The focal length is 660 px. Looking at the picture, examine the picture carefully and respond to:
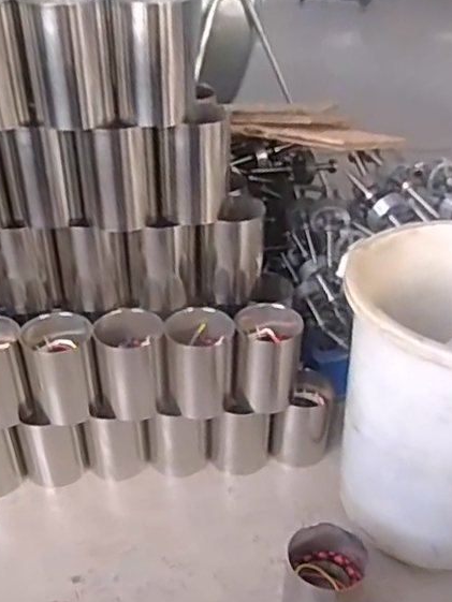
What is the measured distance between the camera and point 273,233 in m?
1.600

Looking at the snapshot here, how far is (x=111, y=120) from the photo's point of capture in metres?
1.062

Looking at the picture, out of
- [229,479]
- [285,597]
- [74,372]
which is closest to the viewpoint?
[285,597]

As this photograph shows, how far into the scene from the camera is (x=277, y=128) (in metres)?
1.234

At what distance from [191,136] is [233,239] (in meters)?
0.194

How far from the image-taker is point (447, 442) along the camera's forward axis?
0.922 metres

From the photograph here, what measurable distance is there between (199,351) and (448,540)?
1.716ft

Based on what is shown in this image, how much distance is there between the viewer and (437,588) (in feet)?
3.418

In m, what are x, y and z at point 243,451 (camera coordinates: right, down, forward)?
(0.035, 0.302, 1.297)

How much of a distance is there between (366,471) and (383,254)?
0.357 meters

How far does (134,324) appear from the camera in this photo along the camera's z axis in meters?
1.196

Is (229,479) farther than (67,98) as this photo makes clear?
Yes

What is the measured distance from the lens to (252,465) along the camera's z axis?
1.318 metres

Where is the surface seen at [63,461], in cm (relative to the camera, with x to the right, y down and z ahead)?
(-31.2, 31.1, 124.4)

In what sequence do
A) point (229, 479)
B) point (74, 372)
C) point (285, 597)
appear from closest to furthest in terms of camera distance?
point (285, 597) < point (74, 372) < point (229, 479)

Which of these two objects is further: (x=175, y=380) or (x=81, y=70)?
(x=175, y=380)

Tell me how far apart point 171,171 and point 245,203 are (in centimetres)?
19.5

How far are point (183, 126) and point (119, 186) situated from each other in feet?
0.450

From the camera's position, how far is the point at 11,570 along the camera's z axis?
1120 millimetres

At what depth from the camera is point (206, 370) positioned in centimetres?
117.0

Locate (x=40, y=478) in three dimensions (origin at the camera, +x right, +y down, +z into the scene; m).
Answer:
(-0.362, 0.345, 1.255)

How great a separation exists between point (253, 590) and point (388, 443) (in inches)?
13.38

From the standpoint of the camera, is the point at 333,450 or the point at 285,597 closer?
the point at 285,597
